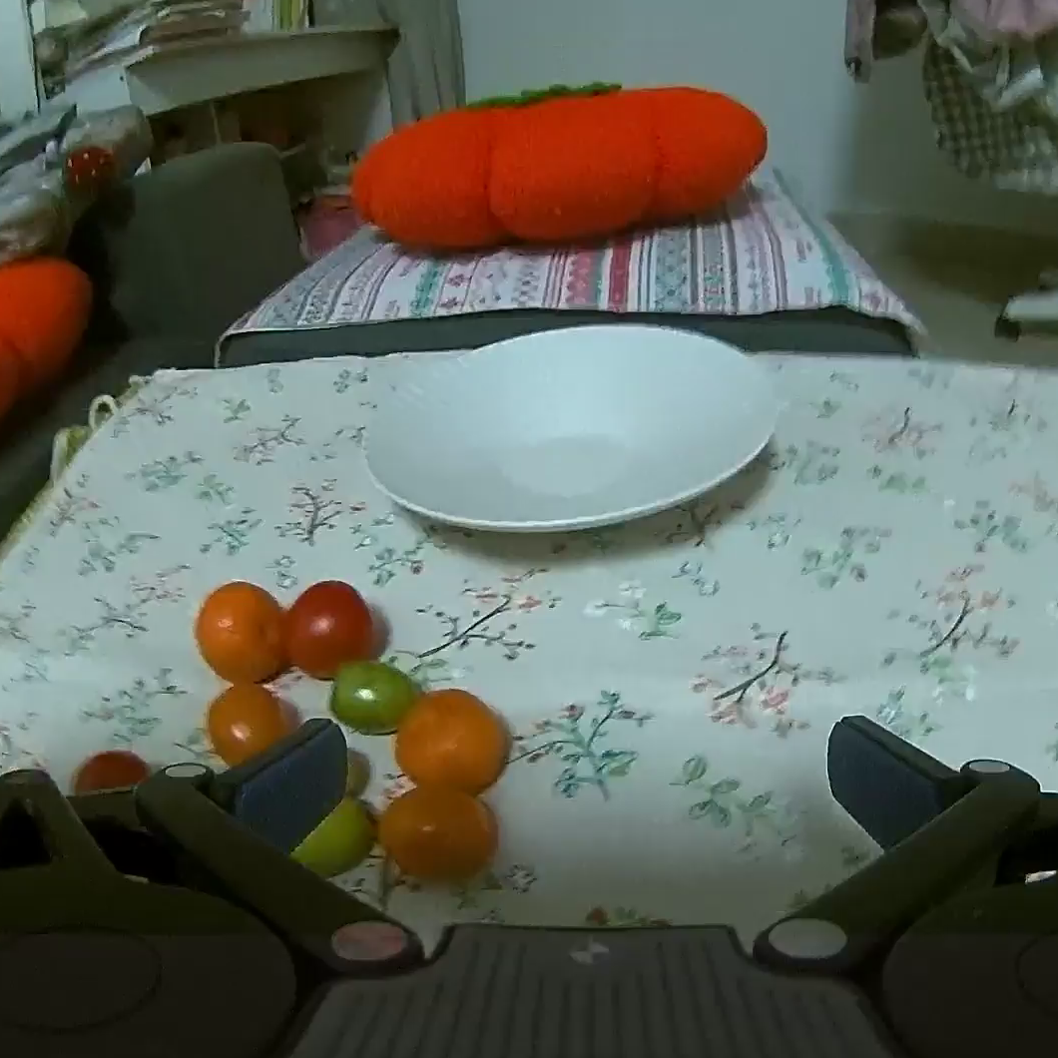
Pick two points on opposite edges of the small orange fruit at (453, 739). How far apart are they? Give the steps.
Physical size ≈ 3.8 cm
Edges: (397, 729), (508, 750)
Size in pixels = √((508 - 397)² + (750 - 729)²) = 113 px
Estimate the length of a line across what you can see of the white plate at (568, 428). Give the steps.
Physical size ≈ 20.6 cm
Edges: (368, 467), (773, 391)
Size in pixels = √((773 - 368)² + (467 - 391)²) = 412 px
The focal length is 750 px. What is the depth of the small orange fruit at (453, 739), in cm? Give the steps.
Distance from the camera = focal length · physical size / size in pixels = 750 · 3.8 / 113 = 25.2 cm
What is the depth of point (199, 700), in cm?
28.4
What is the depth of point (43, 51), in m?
0.858
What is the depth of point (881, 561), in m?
0.321
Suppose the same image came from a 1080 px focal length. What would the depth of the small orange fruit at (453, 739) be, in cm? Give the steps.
Distance from the camera = focal length · physical size / size in pixels = 1080 · 3.8 / 113 = 36.3 cm
